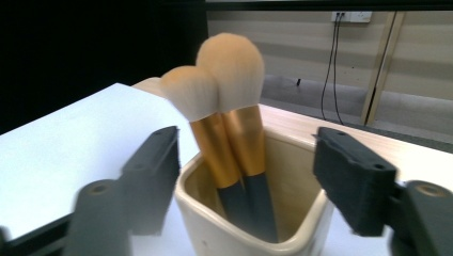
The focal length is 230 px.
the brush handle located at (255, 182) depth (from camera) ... 15 centimetres
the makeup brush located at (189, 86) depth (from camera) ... 13 centimetres
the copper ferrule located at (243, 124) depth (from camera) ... 15 centimetres
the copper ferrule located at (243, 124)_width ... 2 centimetres
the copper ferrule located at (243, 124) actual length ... 4 centimetres
